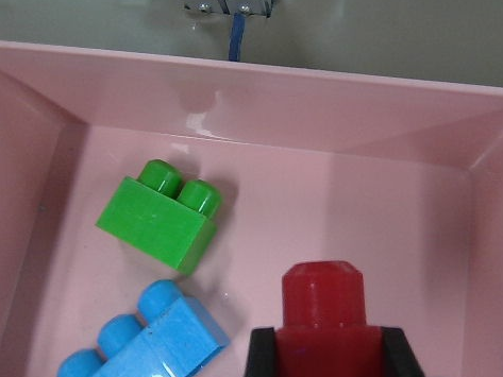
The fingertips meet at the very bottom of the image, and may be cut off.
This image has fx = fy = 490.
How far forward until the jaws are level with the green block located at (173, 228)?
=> The green block located at (173, 228) is 16.0 centimeters ahead.
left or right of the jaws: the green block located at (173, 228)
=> I'm going with left.
